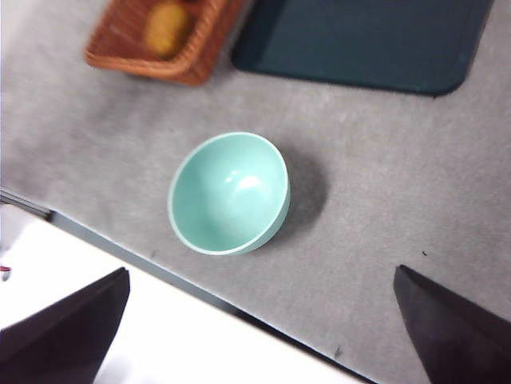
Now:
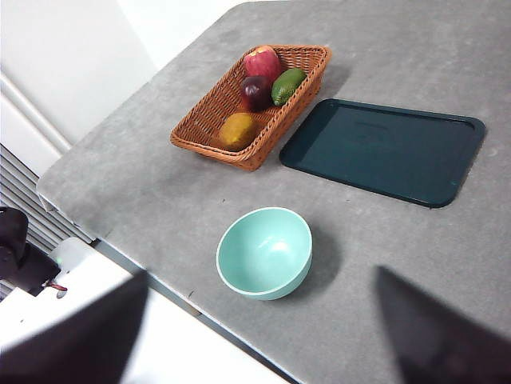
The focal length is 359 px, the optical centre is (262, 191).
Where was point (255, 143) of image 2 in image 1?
[194, 46]
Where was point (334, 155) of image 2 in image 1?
[302, 45]
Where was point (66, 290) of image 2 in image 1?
[9, 270]
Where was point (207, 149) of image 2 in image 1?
[134, 64]
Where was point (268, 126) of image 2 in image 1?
[207, 18]
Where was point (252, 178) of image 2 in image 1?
[202, 94]
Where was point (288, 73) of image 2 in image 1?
out of view
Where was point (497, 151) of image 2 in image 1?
out of view
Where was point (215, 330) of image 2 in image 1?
[189, 293]
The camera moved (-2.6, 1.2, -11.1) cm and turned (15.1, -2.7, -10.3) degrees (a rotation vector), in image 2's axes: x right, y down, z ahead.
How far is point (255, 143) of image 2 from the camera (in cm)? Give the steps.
Same point in image 1: (194, 46)
Lens distortion: small
With the camera's turn undone = (194, 46) rotated by (-15.1, 2.7, 10.3) degrees = (232, 140)
Disparity in x = 232 - 255 = -23 px
Pixels from centre = 232 - 262 = -30 px
Depth = (focal length · move right - pixels from centre · move ahead) / disparity = (359 · (-2.6) - (-30) · (-11.1)) / (-23) = (-933.4 - 333) / (-23) = -1266.4 / (-23) = 55.1 cm
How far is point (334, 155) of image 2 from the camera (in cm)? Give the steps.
Same point in image 1: (302, 45)
Lens distortion: small
With the camera's turn undone = (302, 45) rotated by (-15.1, 2.7, 10.3) degrees = (332, 156)
Disparity in x = 332 - 334 = -2 px, too small to triangulate
Depth by eye ≈ 55.9 cm
